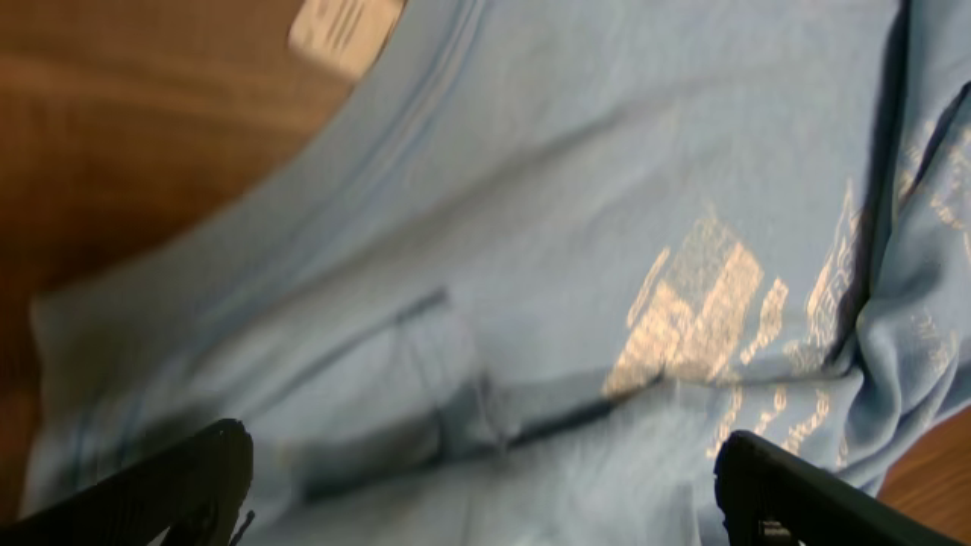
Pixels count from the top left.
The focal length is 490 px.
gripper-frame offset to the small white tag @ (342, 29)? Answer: You'd move 3.9 cm left, 7.3 cm up and 7.9 cm forward.
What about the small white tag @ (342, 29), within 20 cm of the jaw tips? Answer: Yes.
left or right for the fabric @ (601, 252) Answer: Looks like right.
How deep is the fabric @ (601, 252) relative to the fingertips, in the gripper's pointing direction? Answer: About 9.3 cm.
